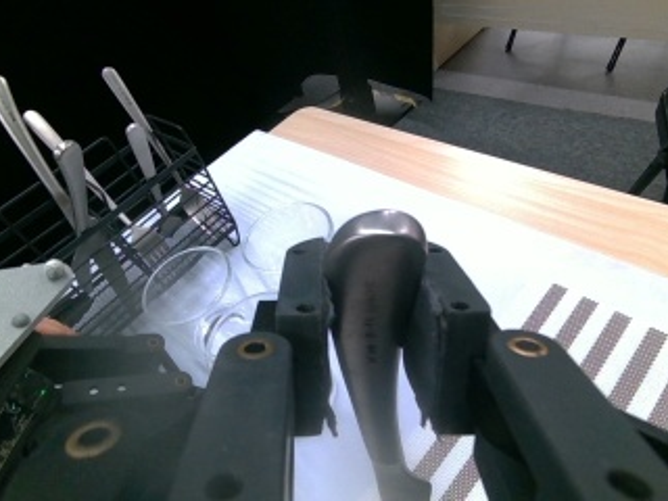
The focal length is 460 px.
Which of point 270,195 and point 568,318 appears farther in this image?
point 270,195

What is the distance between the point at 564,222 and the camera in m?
0.419

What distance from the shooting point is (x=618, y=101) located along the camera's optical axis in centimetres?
149.0

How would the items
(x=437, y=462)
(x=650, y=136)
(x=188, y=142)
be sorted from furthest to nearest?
1. (x=650, y=136)
2. (x=188, y=142)
3. (x=437, y=462)

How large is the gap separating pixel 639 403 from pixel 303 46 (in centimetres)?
166.0

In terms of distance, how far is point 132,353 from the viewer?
0.188 metres

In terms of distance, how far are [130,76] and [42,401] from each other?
126.2 centimetres

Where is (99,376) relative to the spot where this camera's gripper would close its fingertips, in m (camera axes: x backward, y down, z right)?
(-0.070, 0.046, -0.102)

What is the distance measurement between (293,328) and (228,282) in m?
0.270

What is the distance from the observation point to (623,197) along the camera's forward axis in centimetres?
42.2

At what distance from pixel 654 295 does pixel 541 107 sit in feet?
4.694

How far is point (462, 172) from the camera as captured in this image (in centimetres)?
50.0

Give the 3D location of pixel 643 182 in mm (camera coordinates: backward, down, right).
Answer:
(-847, -125, 572)

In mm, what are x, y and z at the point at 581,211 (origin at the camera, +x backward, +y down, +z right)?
(-423, -36, 228)

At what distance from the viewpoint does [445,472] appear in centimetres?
28.8

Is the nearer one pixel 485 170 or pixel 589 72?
pixel 485 170

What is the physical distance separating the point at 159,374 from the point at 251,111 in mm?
1529

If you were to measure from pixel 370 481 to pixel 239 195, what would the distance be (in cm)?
35.4

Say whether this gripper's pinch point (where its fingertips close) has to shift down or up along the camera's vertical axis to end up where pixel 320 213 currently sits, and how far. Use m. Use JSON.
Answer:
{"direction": "up", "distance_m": 0.035}

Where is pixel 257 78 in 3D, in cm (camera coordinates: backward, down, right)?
(-156.3, -59.8, -26.6)

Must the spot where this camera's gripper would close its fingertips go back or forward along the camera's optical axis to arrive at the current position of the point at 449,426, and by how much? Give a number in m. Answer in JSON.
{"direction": "back", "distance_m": 0.028}

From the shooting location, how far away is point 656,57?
5.224ft

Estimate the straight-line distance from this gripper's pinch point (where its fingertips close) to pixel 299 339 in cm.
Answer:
3.7

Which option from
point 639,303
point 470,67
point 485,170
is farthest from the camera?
point 470,67

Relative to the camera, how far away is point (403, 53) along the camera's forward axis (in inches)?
57.08

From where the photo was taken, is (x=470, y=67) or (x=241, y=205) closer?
(x=241, y=205)

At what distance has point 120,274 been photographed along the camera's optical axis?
1.314 ft
